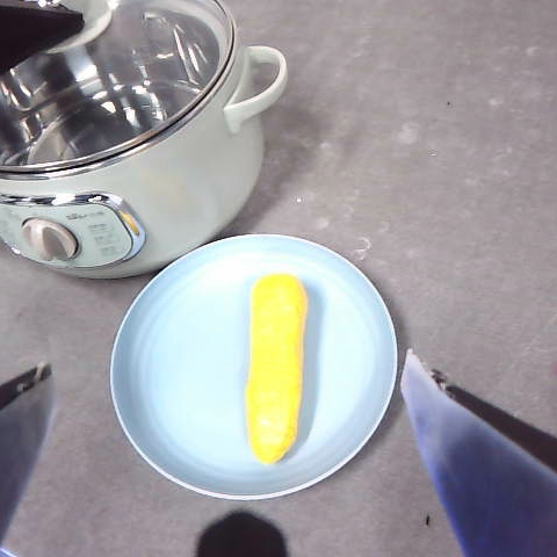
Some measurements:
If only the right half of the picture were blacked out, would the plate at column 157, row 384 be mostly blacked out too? No.
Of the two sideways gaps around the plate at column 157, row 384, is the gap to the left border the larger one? No.
